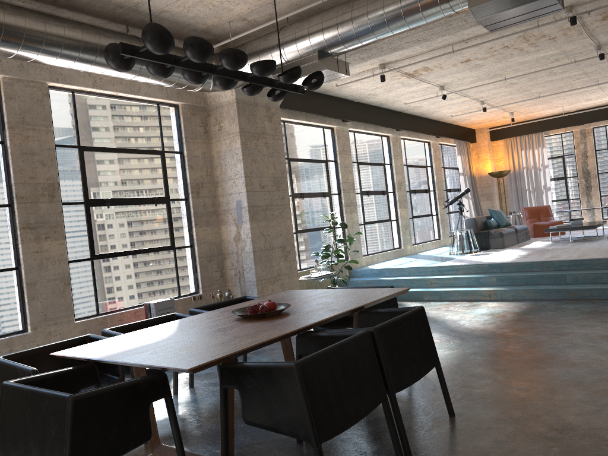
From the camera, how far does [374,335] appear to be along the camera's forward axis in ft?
9.97

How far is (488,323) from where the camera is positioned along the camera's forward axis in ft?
20.0

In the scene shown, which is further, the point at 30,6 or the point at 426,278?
the point at 426,278

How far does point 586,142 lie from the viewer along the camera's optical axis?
1436cm

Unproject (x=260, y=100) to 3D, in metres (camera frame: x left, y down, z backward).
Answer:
(0.61, -1.78, -7.36)

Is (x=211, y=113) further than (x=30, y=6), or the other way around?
(x=211, y=113)

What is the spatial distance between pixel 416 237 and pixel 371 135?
9.24 feet

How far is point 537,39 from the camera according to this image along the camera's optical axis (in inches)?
298

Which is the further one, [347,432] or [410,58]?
[410,58]

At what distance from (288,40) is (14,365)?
4165 millimetres

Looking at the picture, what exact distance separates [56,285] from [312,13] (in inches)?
162

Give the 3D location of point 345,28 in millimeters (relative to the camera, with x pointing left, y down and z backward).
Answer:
(-420, -2026, -5356)

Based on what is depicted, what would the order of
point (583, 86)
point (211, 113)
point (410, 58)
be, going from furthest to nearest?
point (583, 86), point (410, 58), point (211, 113)

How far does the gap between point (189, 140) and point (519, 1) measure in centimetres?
428

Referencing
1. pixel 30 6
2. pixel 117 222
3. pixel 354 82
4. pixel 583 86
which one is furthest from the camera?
pixel 583 86

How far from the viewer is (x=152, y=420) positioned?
3434mm

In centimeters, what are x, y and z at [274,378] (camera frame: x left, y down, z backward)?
(14, 73, -254)

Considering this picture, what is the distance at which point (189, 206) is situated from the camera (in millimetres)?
6996

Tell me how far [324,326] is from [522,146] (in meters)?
12.5

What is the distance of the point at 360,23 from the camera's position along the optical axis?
5250 millimetres

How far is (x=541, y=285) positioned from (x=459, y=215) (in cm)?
579

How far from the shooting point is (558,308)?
257 inches

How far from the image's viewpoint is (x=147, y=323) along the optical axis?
4.39 m
